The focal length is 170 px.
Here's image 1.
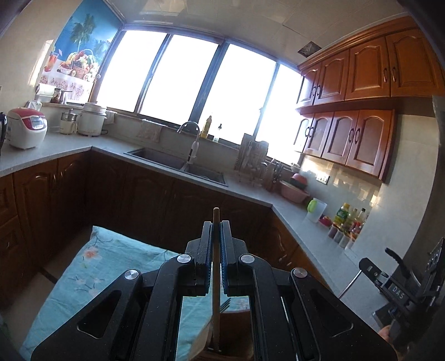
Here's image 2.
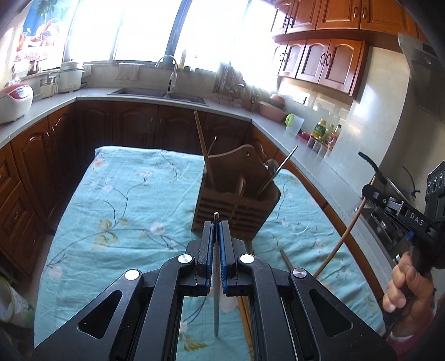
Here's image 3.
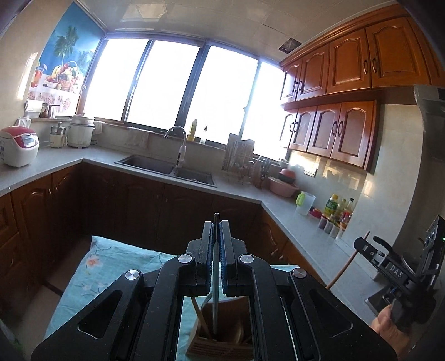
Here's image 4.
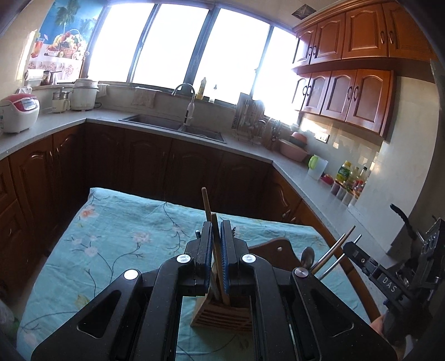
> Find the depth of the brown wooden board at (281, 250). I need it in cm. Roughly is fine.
19 cm
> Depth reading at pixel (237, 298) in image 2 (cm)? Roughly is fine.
25 cm
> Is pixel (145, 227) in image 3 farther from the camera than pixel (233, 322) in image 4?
yes
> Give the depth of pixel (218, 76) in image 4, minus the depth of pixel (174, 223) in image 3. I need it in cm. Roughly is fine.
29 cm
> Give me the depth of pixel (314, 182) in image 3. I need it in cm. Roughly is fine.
142 cm
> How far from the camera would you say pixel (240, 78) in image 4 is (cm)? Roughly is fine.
154 cm
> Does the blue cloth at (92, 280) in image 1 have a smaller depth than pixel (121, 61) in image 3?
yes
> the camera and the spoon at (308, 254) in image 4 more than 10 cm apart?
yes
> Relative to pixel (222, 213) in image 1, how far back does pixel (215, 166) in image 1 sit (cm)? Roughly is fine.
42 cm
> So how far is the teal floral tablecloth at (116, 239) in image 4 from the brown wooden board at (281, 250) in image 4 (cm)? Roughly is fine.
32 cm
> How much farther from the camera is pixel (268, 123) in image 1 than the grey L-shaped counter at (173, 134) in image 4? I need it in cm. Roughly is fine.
70 cm
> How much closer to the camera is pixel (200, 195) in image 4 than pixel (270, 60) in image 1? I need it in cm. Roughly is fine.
29 cm
